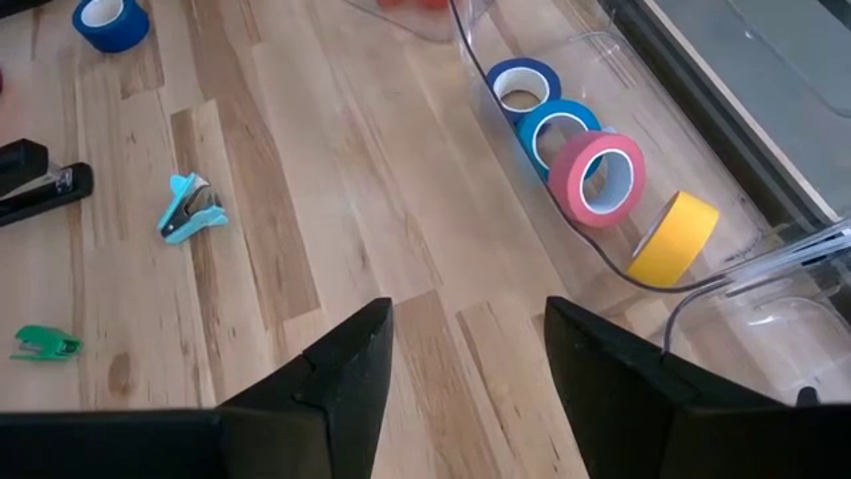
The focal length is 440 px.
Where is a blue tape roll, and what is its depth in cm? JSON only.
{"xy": [111, 20], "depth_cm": 41.9}
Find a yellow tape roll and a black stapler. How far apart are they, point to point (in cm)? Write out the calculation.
Yellow tape roll: at (672, 244), depth ≈ 24.5 cm
Black stapler: at (43, 185), depth ≈ 36.0 cm
Difference across the image ≈ 46.6 cm
Depth difference = 36.0 - 24.5 = 11.5 cm
Straight-line distance = √(difference across the image² + depth difference²) = √(46.6² + 11.5²) = 48.0 cm
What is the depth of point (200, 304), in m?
0.327
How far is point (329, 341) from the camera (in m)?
0.081
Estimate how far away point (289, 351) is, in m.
0.306
